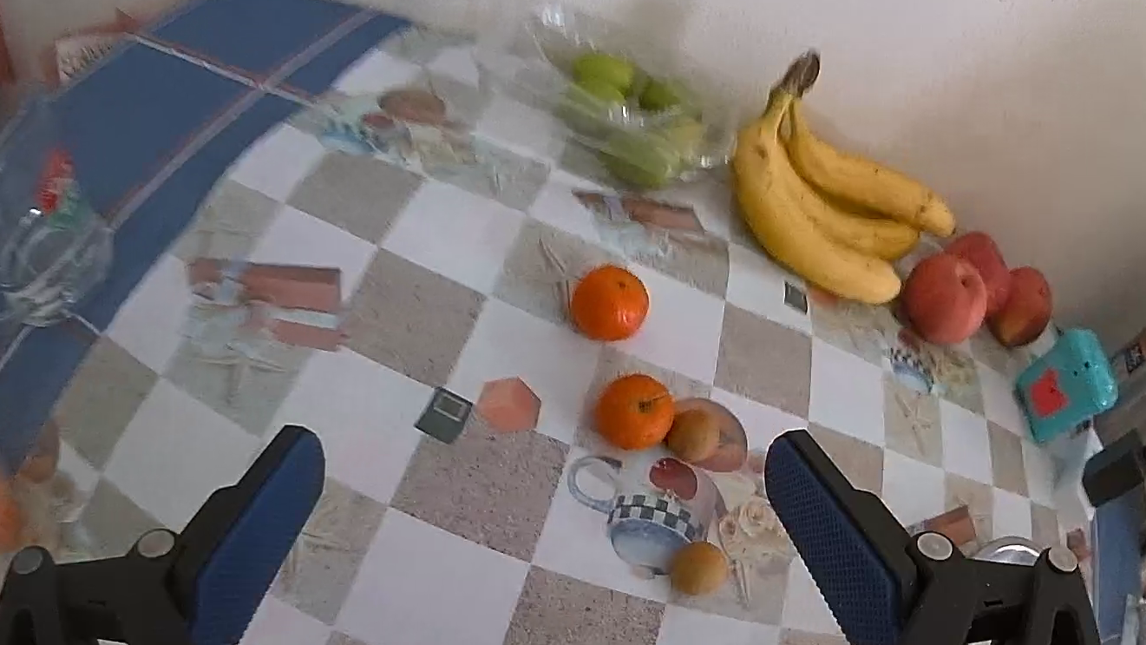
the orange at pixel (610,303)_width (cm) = 4
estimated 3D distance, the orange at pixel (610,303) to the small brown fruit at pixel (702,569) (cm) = 14
